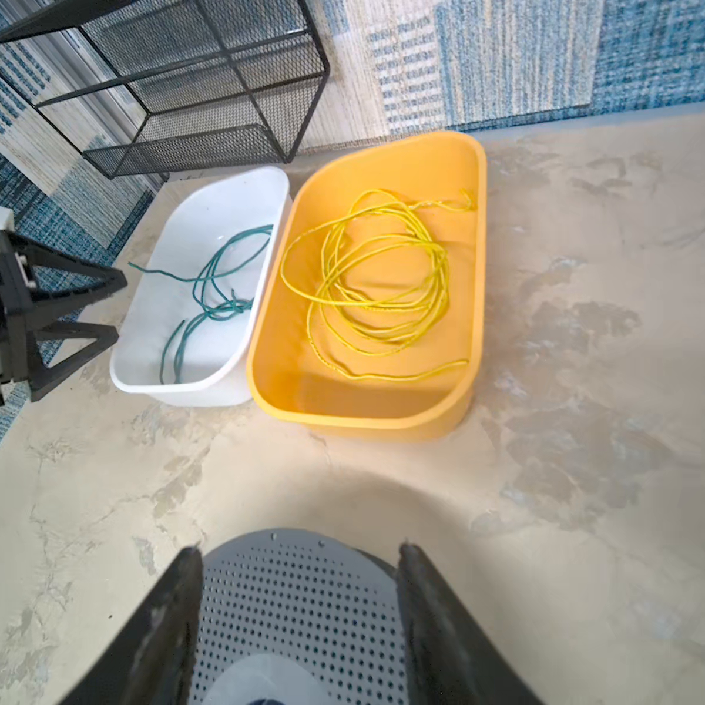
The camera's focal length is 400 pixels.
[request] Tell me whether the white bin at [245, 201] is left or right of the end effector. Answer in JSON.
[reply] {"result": "left"}
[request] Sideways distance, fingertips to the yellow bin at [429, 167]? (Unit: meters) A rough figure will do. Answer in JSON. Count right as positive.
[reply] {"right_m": 0.12}
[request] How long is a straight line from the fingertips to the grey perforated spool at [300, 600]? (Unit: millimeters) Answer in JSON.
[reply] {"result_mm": 133}
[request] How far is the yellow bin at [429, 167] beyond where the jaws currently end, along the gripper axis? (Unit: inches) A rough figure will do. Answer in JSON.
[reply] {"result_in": 12}
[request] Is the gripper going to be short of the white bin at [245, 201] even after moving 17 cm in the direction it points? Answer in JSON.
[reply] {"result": true}
